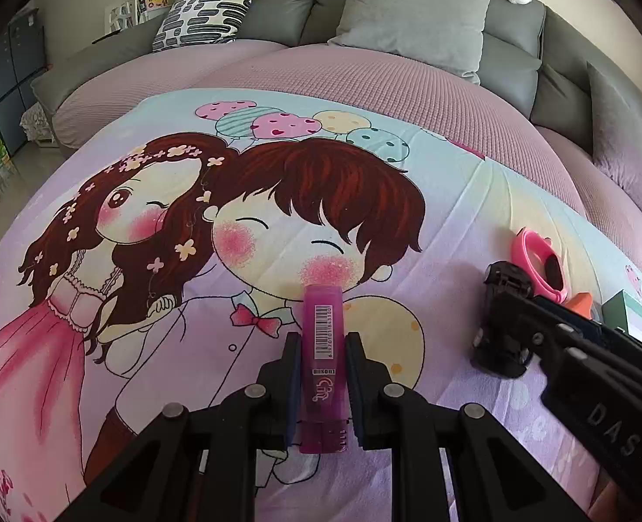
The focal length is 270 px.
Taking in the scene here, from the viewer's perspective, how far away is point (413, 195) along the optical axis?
0.181m

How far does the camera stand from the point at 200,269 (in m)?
0.136

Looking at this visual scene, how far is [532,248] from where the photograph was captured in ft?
0.546

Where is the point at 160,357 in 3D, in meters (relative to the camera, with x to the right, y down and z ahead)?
(-0.079, 0.047, 0.108)

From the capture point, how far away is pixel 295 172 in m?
0.180

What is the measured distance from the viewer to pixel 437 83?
399 mm

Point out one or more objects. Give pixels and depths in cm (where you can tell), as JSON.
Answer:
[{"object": "grey sofa", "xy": [513, 68]}, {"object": "cartoon-printed sheet", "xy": [103, 321], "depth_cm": 11.0}, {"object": "purple tube", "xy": [323, 365], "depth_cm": 10.8}]

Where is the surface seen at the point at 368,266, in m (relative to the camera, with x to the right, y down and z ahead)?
(0.026, 0.003, 0.146)

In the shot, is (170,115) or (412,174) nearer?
(412,174)

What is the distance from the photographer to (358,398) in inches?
3.07

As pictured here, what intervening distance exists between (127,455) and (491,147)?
1.405ft

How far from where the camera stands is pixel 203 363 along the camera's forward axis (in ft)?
0.362

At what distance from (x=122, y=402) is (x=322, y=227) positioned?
147 millimetres

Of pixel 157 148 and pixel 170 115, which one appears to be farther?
pixel 170 115

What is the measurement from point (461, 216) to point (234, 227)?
0.155 m

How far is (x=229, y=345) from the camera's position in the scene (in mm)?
117

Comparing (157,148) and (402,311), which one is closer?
(402,311)

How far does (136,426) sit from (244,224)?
0.126m
